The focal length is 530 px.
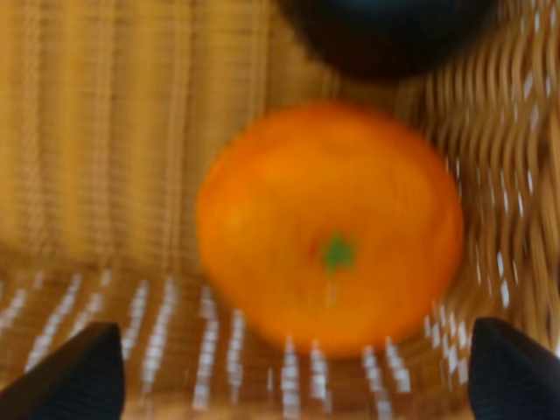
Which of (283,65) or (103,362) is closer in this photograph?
(103,362)

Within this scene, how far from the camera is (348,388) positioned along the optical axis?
14.8cm

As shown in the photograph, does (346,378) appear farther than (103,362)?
Yes

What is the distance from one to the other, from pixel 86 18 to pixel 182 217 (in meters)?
0.08

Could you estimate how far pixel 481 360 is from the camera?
0.365 ft

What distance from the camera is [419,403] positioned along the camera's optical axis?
143 millimetres

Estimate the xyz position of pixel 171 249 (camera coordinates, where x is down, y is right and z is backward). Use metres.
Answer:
(0.014, -0.042, -0.204)

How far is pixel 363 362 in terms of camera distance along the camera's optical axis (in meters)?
0.15

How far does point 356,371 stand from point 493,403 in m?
0.05

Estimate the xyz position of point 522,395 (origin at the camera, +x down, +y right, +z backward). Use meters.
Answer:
(0.032, 0.043, -0.095)

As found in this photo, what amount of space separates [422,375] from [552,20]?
103 mm

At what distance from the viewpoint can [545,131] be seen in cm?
14.3

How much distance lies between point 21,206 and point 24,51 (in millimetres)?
58

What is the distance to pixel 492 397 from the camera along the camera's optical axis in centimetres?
10.7

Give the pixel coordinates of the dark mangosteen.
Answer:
[385, 30]

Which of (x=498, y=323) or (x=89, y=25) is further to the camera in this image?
(x=89, y=25)

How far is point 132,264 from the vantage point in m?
0.20

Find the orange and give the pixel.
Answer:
(332, 227)

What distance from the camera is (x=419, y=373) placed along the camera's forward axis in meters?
0.15
